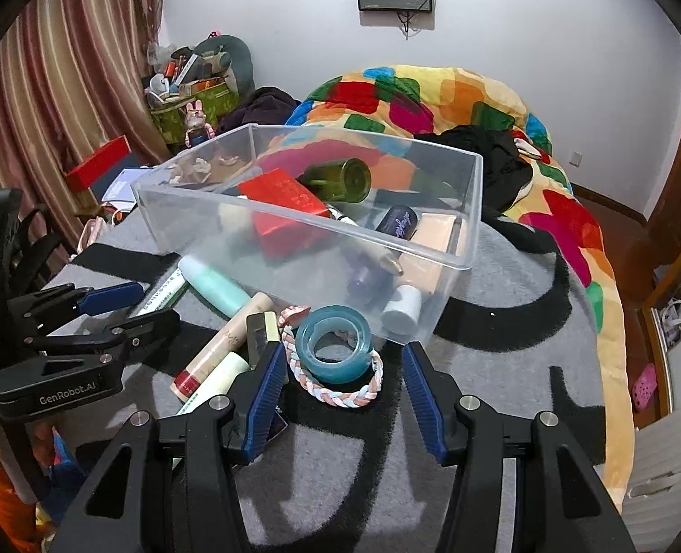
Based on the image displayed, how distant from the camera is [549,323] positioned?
160mm

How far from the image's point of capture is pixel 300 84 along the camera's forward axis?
4.858 feet

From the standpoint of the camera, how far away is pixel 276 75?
4.753ft

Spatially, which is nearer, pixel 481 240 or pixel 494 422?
pixel 494 422

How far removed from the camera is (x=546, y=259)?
19.5 centimetres

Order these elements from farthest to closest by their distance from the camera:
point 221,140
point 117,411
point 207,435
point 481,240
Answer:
point 221,140, point 481,240, point 117,411, point 207,435

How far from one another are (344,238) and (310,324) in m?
0.05

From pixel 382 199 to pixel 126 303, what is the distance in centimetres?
25.2

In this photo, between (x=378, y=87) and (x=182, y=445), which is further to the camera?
(x=378, y=87)

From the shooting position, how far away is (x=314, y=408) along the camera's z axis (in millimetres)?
130

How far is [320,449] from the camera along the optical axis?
11.4cm

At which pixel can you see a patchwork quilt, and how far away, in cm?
(437,101), 67.5 cm

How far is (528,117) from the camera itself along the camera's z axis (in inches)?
25.38

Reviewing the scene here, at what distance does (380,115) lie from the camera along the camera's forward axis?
0.67m

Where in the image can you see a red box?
(98, 160)

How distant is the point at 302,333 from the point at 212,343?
5.3cm

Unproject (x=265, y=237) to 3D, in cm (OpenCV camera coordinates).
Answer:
(-4.0, -2.1, 14.5)

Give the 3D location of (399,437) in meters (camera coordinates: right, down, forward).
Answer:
(0.029, 0.080, 0.120)

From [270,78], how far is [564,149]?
6.501ft
